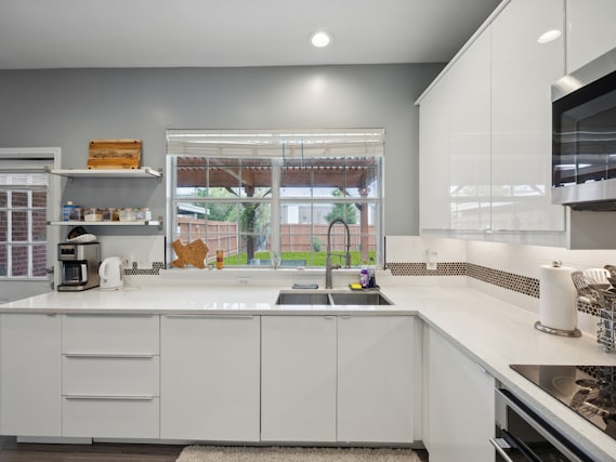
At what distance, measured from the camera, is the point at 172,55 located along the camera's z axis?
8.00ft

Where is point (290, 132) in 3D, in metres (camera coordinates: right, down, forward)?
(-0.14, -0.79, 2.58)

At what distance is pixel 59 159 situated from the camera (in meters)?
2.58

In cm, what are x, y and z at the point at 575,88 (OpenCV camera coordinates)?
(83, -44, 100)

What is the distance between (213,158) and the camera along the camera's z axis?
2.71 metres

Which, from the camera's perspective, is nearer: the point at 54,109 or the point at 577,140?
the point at 577,140

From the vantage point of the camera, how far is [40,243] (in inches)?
106

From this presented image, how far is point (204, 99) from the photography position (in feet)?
8.55

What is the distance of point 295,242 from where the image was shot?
2.76m

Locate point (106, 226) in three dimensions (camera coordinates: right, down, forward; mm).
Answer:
(-1652, -36, 2601)

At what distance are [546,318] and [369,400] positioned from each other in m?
1.02

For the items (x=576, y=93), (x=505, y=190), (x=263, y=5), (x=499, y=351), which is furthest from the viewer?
(x=263, y=5)

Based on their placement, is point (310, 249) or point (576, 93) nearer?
point (576, 93)

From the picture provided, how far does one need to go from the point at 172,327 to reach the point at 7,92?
8.26ft

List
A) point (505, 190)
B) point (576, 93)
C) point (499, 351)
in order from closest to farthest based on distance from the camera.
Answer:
point (576, 93) < point (499, 351) < point (505, 190)

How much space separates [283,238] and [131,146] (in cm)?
143

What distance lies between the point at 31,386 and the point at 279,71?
8.96 feet

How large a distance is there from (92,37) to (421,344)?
297cm

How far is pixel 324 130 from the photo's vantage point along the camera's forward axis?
2575 millimetres

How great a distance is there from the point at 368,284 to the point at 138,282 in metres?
1.85

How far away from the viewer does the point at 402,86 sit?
258 cm

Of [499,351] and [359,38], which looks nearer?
[499,351]

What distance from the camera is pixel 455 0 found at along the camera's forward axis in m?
1.89
